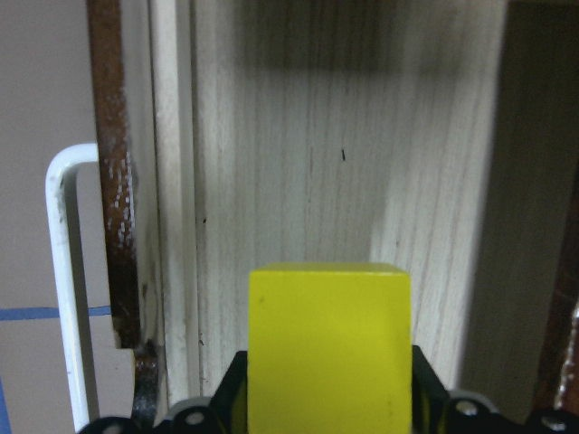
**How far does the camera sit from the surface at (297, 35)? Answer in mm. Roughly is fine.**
Around 186 mm.

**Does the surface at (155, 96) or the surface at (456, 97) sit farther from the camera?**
The surface at (456, 97).

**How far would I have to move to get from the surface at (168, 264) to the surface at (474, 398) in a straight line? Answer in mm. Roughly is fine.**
Around 116 mm.

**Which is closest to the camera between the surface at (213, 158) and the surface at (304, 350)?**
The surface at (304, 350).

